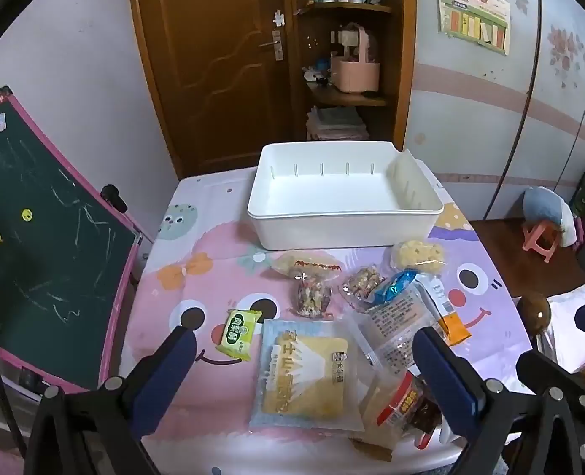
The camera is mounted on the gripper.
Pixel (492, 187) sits 1184 mm from the camera.
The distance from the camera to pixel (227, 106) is 1443 mm.
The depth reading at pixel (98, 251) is 510 mm.
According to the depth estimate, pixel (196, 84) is 1309 mm from the camera.
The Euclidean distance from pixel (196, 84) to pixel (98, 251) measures 1259 mm.
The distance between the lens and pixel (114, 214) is 591 mm.
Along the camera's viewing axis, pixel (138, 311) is 436 mm out.
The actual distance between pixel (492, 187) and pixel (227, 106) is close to 1685 mm.
